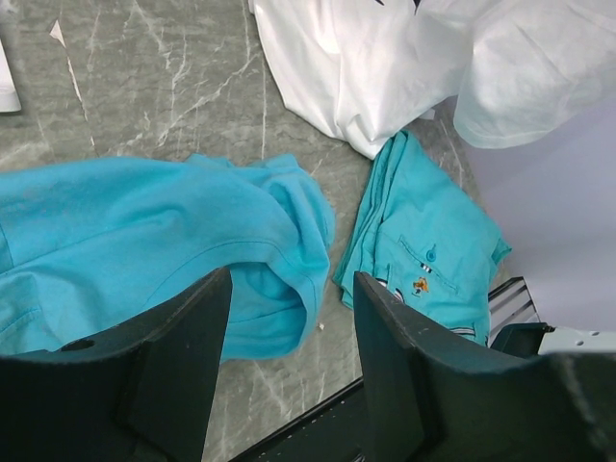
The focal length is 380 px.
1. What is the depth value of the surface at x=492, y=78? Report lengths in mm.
about 353mm
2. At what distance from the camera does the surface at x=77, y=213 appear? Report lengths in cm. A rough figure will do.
about 28cm
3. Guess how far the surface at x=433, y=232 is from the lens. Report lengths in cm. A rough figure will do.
about 52cm
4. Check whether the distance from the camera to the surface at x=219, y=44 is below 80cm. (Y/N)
Y
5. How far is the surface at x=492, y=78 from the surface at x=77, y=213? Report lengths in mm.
about 379mm
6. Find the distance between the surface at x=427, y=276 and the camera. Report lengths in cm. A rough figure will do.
about 51cm
